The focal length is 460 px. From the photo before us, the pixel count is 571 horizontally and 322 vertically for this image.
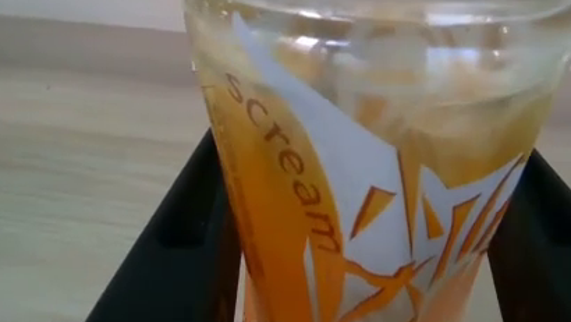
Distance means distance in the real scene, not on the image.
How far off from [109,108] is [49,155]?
0.232ft

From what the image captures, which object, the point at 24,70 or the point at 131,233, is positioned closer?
the point at 131,233

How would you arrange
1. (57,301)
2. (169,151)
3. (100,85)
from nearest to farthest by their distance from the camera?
(57,301)
(169,151)
(100,85)

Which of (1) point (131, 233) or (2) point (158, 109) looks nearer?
(1) point (131, 233)

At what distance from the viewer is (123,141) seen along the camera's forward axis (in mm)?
330

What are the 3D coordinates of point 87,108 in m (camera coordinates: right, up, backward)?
(-0.156, 0.043, -0.372)

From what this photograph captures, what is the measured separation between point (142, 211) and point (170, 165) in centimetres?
4.5

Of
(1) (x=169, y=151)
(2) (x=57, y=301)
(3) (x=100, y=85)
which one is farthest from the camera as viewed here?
(3) (x=100, y=85)

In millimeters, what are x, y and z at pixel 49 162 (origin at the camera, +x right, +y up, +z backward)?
(-152, 0, -309)

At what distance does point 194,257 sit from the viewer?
0.269ft

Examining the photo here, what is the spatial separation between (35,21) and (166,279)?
57.5 cm

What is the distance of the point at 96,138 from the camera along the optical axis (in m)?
0.33

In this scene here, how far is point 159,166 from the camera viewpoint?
30.4cm

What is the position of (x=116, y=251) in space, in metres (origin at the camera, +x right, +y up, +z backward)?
(-0.085, -0.045, -0.243)

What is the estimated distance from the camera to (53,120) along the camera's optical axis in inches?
13.95

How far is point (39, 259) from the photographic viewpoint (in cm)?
23.9

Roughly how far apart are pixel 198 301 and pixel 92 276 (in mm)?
177

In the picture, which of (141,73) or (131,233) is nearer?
(131,233)

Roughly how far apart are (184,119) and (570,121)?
1.024ft

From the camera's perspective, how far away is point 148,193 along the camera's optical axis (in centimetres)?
28.2

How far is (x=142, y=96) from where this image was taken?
38.9cm

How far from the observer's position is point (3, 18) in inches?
21.87
